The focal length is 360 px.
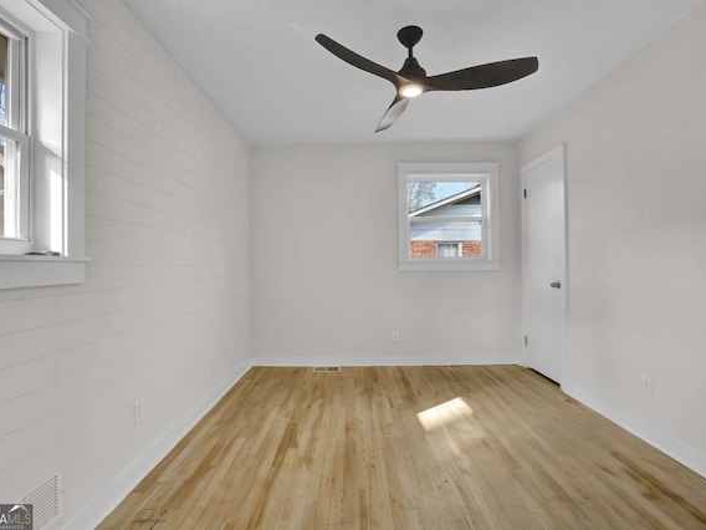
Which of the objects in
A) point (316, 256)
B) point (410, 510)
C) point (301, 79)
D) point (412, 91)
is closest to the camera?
point (410, 510)

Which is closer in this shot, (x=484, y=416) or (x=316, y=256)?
(x=484, y=416)

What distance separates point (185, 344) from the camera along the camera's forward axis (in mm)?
2545

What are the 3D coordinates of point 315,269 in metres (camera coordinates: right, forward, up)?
(-0.44, 4.16, -0.05)

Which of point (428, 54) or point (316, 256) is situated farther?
point (316, 256)

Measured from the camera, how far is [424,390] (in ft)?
10.9

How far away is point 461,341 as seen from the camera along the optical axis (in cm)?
413

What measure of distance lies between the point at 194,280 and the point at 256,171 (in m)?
1.90

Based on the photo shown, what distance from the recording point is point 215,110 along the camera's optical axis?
3.17 meters

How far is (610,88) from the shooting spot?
264cm

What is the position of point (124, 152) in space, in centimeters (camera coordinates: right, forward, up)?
(-121, 188, 60)

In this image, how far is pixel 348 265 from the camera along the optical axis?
4152 millimetres

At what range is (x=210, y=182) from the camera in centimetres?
306

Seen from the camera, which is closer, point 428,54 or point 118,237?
point 118,237

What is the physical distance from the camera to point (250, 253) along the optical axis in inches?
164

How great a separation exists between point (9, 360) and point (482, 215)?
13.7ft

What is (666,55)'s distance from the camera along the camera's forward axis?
2183 millimetres

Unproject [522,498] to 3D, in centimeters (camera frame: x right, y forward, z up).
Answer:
(85, 178, -117)

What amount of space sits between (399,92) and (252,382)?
293cm

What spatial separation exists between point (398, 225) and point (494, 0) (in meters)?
2.45

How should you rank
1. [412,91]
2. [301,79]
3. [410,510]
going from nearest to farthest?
[410,510] < [412,91] < [301,79]

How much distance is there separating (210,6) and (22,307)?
5.71 ft

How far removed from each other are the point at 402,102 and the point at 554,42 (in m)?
1.04
